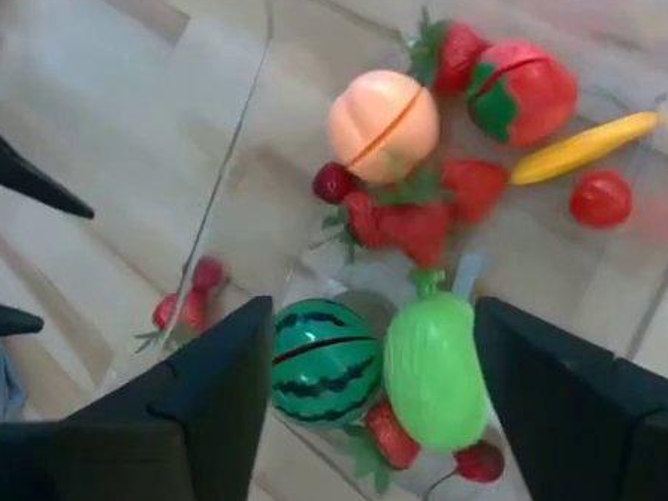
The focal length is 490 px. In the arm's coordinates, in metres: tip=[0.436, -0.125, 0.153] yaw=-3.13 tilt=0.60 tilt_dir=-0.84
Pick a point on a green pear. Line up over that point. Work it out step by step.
Green pear: pixel (435, 371)
Spot straight below the gripper: (487, 293)
Error right in the picture ≈ -0.016 m
Error up in the picture ≈ -0.033 m
Picture right, in the arm's axes = (cos(yaw), sin(yaw)) = (cos(-3.13), sin(-3.13)) = (-1.000, -0.012)
Picture up, in the arm's axes = (-sin(yaw), cos(yaw)) = (0.012, -1.000)
Move = error right × picture right + error up × picture up = -0.016 × (-1.000, -0.012) + (-0.033) × (0.012, -1.000) = (0.016, 0.033) m
Target = tip + move = (0.436, -0.125) + (0.016, 0.033) = (0.452, -0.092) m
Length of the move = √(0.016² + 0.033²) = 0.037 m
Lined up to begin with (within 0.02 m)? 0.037 ≥ 0.02, so no
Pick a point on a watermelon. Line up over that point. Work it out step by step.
Watermelon: pixel (322, 364)
Spot straight below the gripper: (487, 293)
Error right in the picture ≈ -0.064 m
Error up in the picture ≈ -0.031 m
Picture right, in the arm's axes = (cos(yaw), sin(yaw)) = (cos(-3.13), sin(-3.13)) = (-1.000, -0.012)
Picture up, in the arm's axes = (-sin(yaw), cos(yaw)) = (0.012, -1.000)
Move = error right × picture right + error up × picture up = -0.064 × (-1.000, -0.012) + (-0.031) × (0.012, -1.000) = (0.064, 0.032) m
Target = tip + move = (0.436, -0.125) + (0.064, 0.032) = (0.500, -0.093) m
Length of the move = √(0.064² + 0.032²) = 0.072 m
Lined up to begin with (within 0.02 m)? 0.072 ≥ 0.02, so no
